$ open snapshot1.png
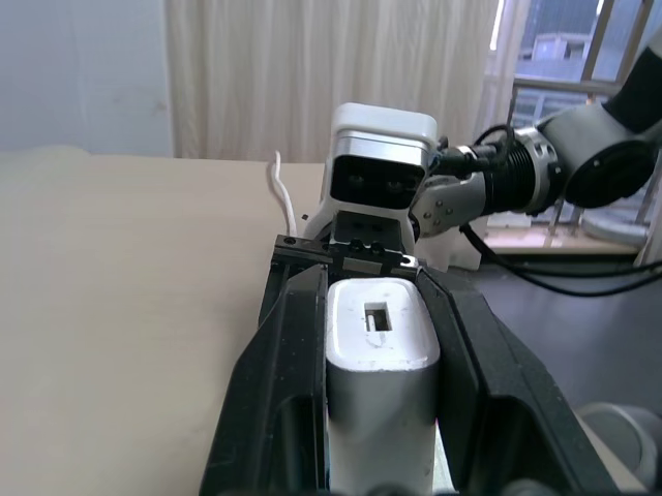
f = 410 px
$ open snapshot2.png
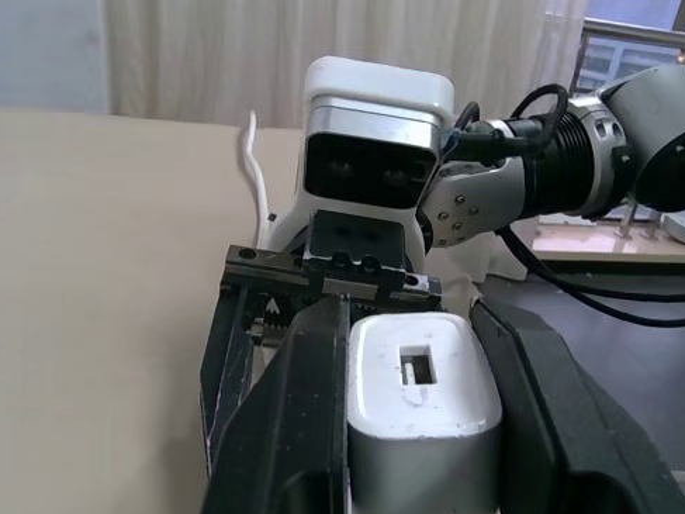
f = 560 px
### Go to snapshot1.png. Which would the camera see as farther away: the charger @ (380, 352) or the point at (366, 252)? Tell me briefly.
The more distant is the point at (366, 252).

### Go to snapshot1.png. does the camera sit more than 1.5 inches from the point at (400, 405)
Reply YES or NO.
YES.

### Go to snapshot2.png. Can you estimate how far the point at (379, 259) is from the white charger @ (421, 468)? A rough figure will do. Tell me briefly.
Best guess: 5 inches.

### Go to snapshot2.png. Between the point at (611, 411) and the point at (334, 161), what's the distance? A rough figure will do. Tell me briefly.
5 inches

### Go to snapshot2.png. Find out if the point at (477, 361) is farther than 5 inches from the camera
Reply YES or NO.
NO.

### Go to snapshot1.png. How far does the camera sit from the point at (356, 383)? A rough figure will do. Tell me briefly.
3 inches or so.

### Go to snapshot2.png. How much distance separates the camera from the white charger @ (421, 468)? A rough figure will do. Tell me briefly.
Around 3 inches.

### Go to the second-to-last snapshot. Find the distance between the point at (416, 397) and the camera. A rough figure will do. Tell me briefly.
Approximately 3 inches.

